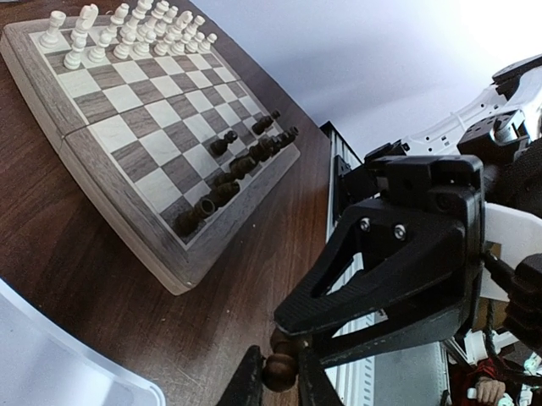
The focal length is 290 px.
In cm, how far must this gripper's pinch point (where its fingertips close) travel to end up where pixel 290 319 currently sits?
1.5

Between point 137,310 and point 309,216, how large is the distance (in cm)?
27.7

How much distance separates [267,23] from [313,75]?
15.8cm

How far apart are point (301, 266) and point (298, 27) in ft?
1.62

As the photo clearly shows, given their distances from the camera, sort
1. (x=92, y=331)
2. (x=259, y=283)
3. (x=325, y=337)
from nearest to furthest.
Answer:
(x=325, y=337), (x=92, y=331), (x=259, y=283)

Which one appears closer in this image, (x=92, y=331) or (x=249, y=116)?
(x=92, y=331)

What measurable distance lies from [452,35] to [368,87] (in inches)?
9.39

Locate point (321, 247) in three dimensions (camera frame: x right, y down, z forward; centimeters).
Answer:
(5.9, 4.9, 38.9)

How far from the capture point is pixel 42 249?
0.14m

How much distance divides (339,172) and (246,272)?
1.123ft

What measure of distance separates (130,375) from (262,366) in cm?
8.0

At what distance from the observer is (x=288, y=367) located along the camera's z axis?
8.3cm

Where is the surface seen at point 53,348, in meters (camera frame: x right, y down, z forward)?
(-0.129, 0.079, 0.115)

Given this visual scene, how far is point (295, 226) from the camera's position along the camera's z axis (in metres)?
0.36

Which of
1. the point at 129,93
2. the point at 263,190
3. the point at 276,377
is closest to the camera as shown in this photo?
the point at 276,377

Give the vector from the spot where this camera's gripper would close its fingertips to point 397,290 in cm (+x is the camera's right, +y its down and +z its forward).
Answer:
(4.4, -2.3, 0.5)

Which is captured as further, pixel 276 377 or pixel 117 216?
pixel 117 216

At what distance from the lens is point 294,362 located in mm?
86

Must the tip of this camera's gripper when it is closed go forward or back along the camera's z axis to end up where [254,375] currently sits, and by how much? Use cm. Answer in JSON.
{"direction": "back", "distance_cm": 2.1}

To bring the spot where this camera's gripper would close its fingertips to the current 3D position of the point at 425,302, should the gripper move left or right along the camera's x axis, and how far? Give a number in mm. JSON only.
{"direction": "right", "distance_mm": 65}

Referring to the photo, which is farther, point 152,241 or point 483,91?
point 483,91

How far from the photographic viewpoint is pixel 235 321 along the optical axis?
0.749 ft

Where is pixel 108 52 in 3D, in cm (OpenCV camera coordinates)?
(-16.5, -15.5, 21.4)

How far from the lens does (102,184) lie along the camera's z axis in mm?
167

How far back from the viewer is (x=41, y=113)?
0.15 meters

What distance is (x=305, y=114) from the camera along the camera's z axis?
591mm

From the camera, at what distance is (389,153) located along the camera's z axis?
43.3cm
